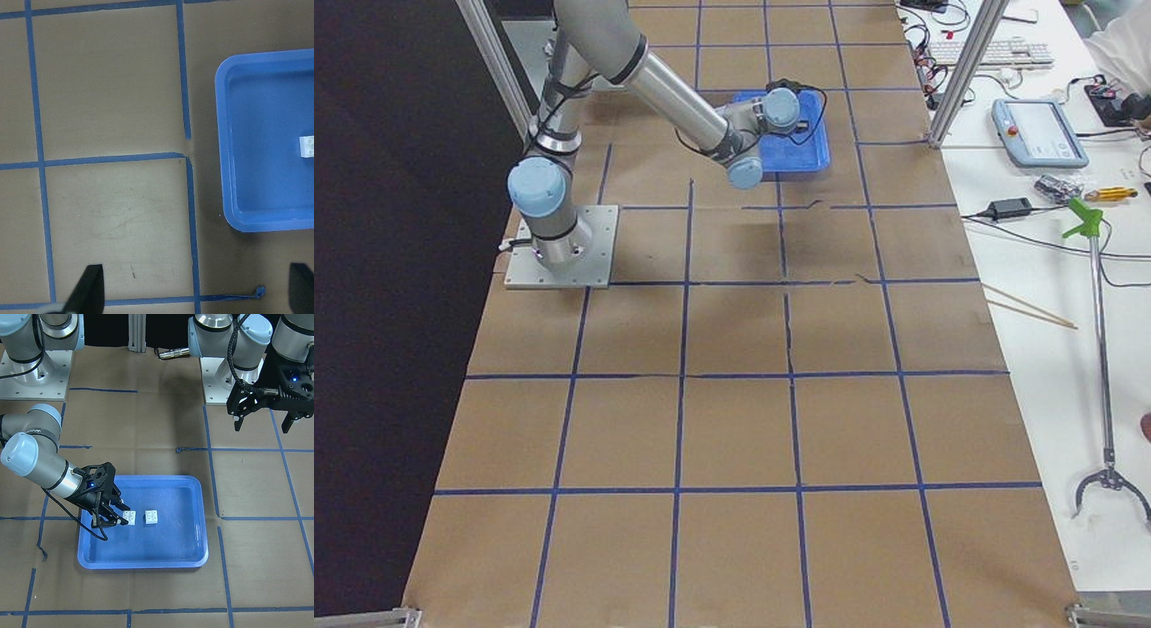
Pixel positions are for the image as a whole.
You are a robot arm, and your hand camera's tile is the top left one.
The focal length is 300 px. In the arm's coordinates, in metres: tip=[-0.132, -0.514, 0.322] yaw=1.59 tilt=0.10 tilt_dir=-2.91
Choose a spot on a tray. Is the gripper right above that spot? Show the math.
Tray: at (270, 118)
Where the gripper would land: (188, 189)
Error right in the image ~ 0.132 m
Error up in the image ~ 0.113 m
Image right, in the arm's axes = (cos(yaw), sin(yaw)) = (cos(1.59), sin(1.59)) = (-0.019, 1.000)
Image up, in the arm's axes = (-sin(yaw), cos(yaw)) = (-1.000, -0.019)
Move = error right * image right + error up * image up = 0.132 * (-0.019, 1.000) + 0.113 * (-1.000, -0.019) = (-0.116, 0.130) m
Goal = tip + move = (-0.132, -0.514) + (-0.116, 0.130) = (-0.248, -0.384) m
Distance to move = sqrt((-0.116)**2 + 0.130**2) = 0.174 m
Lined up (within 0.02 m)? 0.174 >= 0.02, so no
